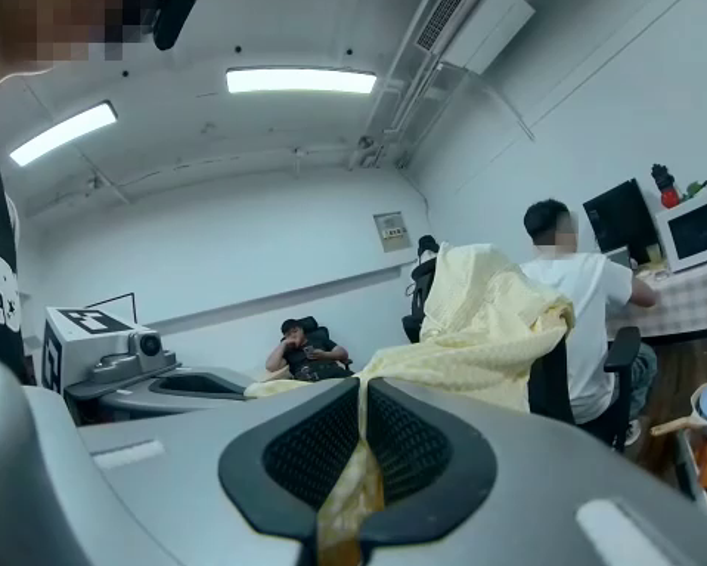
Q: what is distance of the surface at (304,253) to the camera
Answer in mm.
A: 2637 mm
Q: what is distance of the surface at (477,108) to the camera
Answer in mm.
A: 1895 mm
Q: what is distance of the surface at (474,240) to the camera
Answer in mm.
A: 2583 mm
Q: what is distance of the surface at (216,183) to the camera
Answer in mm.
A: 2495 mm
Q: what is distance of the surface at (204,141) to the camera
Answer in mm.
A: 2063 mm
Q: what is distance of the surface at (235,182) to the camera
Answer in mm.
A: 2568 mm
